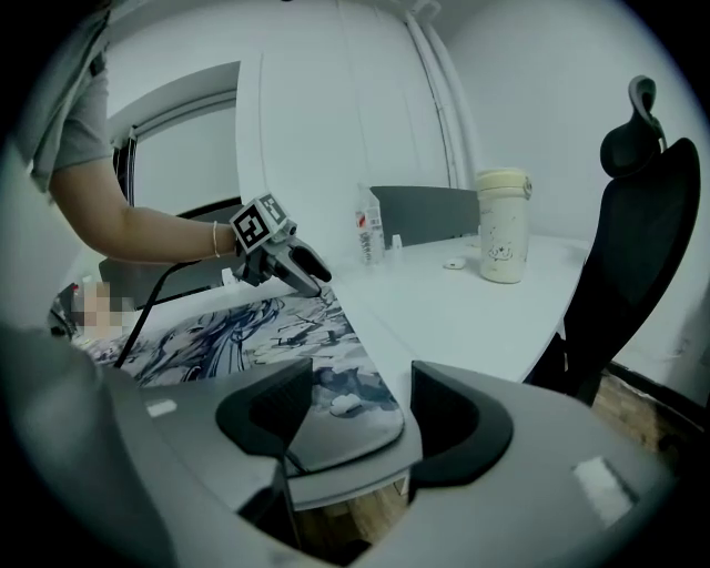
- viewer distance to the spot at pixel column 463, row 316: 7 inches.
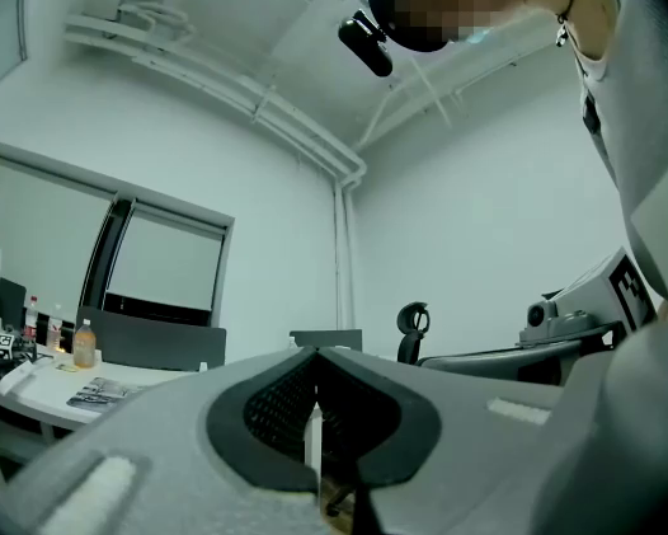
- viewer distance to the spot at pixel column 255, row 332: 47 inches.
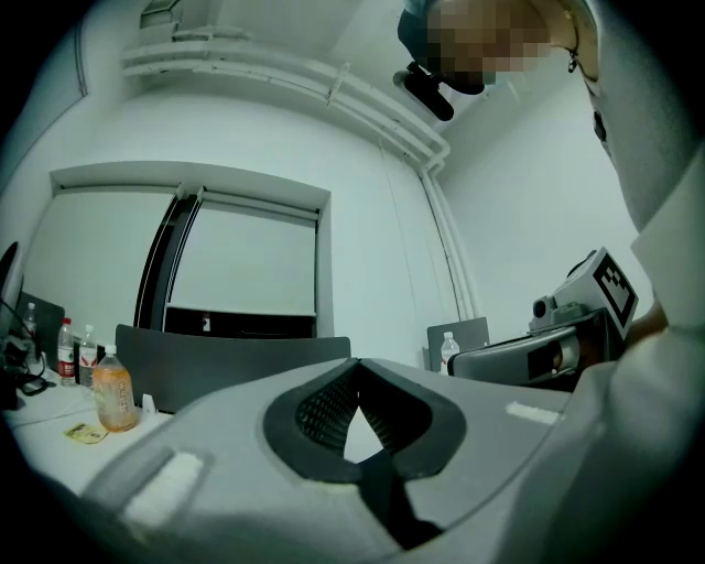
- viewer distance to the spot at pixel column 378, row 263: 35 inches.
